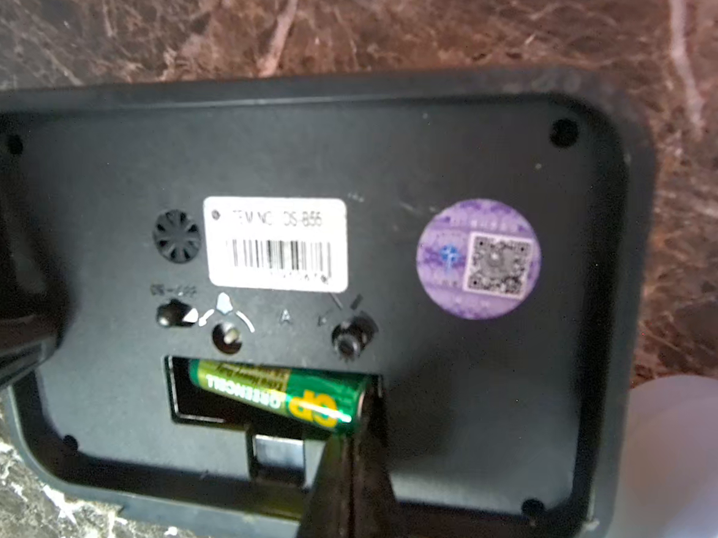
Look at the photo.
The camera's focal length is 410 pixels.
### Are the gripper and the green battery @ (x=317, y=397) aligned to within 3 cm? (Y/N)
Y

